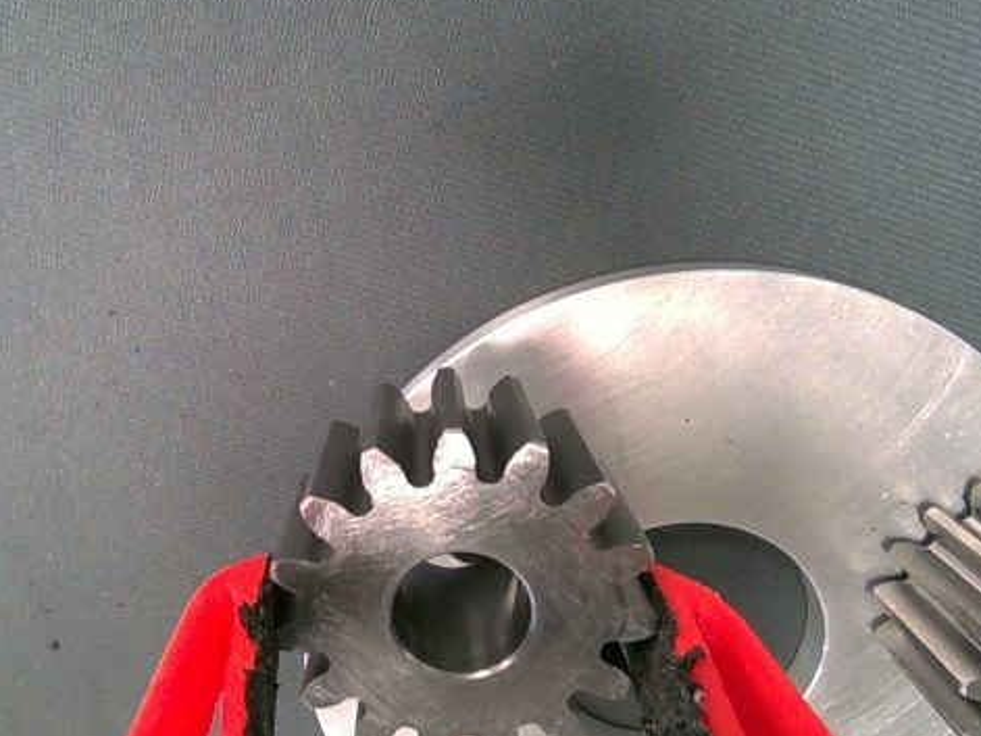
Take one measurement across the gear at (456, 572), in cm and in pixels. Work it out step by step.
Actual size ≈ 3.7 cm
Endpoints: (301, 505), (619, 642)
Size in pixels = sqrt((619 - 301)^2 + (642 - 505)^2) = 346 px
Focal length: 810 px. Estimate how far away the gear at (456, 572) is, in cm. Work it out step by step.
Depth = focal length * actual size / size in pixels = 810 * 3.7 / 346 = 8.7 cm
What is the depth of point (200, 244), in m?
0.131
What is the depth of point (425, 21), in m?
0.119
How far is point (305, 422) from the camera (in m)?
0.140
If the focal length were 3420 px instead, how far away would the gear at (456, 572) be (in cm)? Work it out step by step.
Depth = focal length * actual size / size in pixels = 3420 * 3.7 / 346 = 36.6 cm
